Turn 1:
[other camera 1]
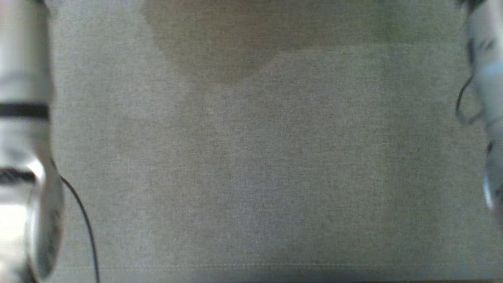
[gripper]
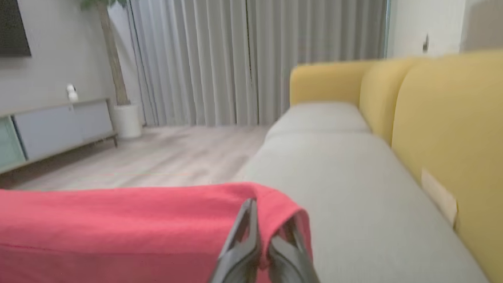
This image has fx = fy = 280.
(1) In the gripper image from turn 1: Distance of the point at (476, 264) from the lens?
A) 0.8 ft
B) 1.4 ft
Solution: B
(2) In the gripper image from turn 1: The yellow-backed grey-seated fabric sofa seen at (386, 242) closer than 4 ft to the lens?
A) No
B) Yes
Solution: B
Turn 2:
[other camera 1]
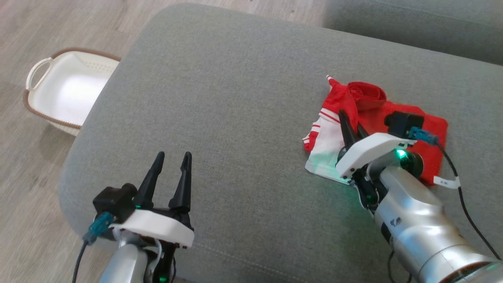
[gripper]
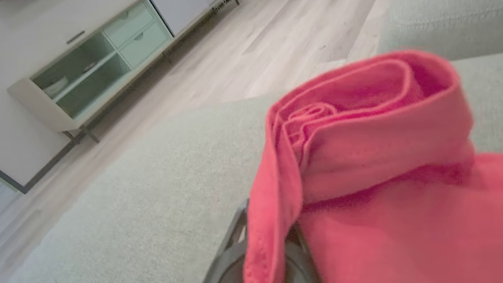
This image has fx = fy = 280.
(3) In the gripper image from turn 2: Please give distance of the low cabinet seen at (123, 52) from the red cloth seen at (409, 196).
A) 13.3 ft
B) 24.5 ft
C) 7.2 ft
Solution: C
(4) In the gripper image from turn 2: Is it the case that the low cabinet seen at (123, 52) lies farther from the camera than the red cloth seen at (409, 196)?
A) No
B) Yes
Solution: B
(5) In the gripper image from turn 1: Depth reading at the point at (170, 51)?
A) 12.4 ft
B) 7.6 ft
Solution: A
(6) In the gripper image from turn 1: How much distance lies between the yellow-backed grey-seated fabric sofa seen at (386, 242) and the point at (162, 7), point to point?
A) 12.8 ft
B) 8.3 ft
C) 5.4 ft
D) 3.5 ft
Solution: A
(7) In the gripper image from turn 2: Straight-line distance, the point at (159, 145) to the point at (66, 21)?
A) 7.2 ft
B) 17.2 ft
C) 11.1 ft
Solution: A
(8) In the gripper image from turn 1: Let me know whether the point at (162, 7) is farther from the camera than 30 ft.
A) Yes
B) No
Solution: B
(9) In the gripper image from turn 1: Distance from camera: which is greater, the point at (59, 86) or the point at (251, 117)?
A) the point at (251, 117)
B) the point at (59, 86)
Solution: A
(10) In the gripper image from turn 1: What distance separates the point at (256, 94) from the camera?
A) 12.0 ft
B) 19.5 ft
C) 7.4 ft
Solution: A
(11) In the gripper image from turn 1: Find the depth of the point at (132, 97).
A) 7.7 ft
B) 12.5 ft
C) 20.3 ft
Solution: B
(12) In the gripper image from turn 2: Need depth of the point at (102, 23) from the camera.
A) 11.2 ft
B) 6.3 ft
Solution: B
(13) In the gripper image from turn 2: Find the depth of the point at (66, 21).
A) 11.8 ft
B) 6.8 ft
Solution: B
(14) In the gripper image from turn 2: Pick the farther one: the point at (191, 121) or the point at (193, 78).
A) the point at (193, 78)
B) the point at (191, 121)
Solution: A
